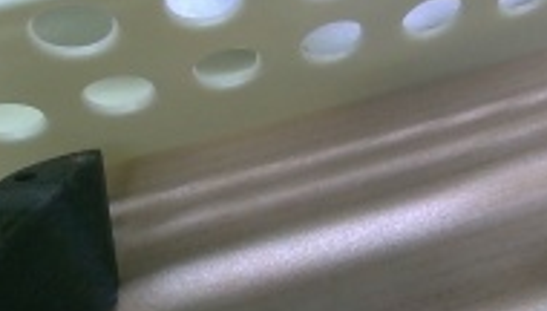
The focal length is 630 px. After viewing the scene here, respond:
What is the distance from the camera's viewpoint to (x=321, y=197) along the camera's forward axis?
0.351 feet

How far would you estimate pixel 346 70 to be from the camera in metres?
0.10

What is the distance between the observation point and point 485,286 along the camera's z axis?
0.320 feet

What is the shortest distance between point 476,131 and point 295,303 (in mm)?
44

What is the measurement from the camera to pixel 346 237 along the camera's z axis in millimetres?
104

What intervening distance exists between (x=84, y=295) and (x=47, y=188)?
0.02 metres

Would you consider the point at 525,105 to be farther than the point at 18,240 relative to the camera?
Yes

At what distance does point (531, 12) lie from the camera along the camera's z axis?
0.10 m

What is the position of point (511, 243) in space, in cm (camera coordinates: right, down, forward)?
(3.9, 1.5, 10.0)

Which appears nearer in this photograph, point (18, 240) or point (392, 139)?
point (18, 240)

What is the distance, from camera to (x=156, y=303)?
0.10m

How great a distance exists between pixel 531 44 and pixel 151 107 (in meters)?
0.07

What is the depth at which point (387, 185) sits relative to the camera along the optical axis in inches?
4.19

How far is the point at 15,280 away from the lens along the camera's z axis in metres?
0.07

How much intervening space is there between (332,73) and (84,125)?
0.04m

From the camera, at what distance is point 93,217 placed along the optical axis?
0.09 metres

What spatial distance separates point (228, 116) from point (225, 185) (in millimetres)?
12

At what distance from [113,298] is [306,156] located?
0.126ft

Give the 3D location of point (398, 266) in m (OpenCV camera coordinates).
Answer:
(0.021, 0.018, 0.101)

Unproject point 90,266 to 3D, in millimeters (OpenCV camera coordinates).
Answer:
(-23, 14, 86)
